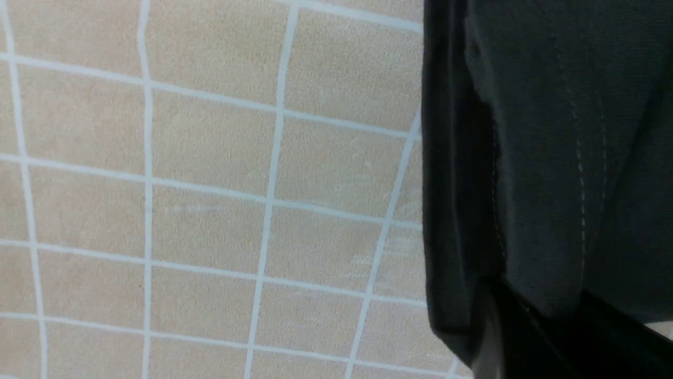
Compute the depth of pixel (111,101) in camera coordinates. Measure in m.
0.172 m.
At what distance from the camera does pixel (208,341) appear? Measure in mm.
220 mm.
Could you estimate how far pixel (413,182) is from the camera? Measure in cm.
18.6 cm.
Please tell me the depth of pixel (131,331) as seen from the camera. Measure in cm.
21.8 cm.
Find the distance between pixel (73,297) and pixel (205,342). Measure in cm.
6.0 cm.
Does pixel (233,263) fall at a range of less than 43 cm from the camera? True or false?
True.
